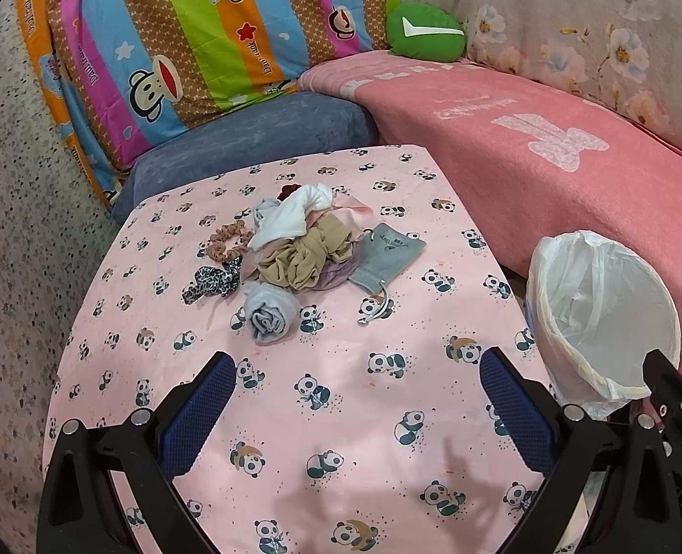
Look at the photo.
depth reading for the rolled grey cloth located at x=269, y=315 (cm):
28
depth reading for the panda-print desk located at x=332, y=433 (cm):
23
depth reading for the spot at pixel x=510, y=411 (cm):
8
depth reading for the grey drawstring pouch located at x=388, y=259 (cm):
34
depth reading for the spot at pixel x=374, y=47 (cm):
99
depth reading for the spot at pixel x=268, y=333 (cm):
29
